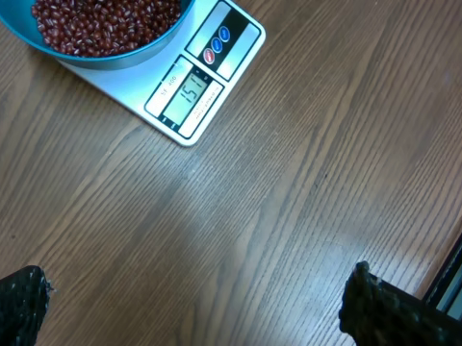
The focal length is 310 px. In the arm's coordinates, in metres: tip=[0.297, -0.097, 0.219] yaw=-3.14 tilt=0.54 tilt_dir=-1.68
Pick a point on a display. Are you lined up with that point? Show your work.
Display: pixel (192, 89)
Going straight down, the gripper lands at: (183, 224)
Gap right in the image ~ 0.005 m
Gap up in the image ~ 0.135 m
Image right, in the arm's axes = (cos(yaw), sin(yaw)) = (cos(-3.14), sin(-3.14)) = (-1.000, -0.002)
Image up, in the arm's axes = (-sin(yaw), cos(yaw)) = (0.002, -1.000)
Move = gap right * image right + gap up * image up = 0.005 * (-1.000, -0.002) + 0.135 * (0.002, -1.000) = (-0.005, -0.135) m
Target = tip + move = (0.297, -0.097) + (-0.005, -0.135) = (0.292, -0.232) m
Distance to move = sqrt((-0.005)**2 + (-0.135)**2) = 0.135 m
Lined up (within 0.02 m)? 0.135 >= 0.02, so no
